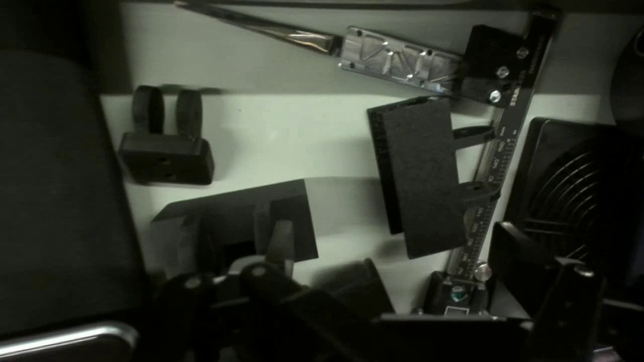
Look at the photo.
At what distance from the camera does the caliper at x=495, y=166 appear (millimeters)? 208 millimeters.
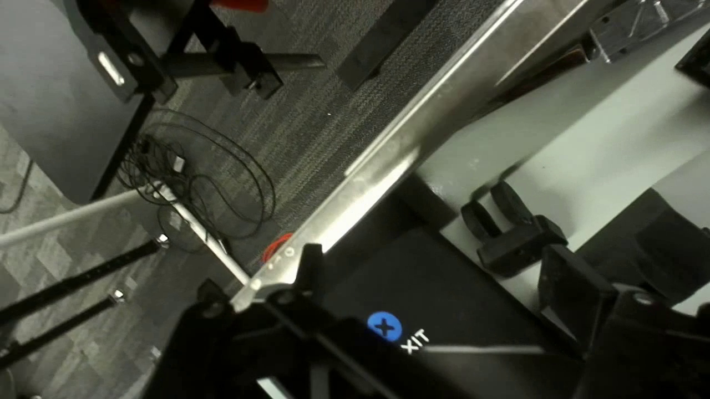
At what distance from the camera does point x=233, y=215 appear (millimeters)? 1305 millimeters.
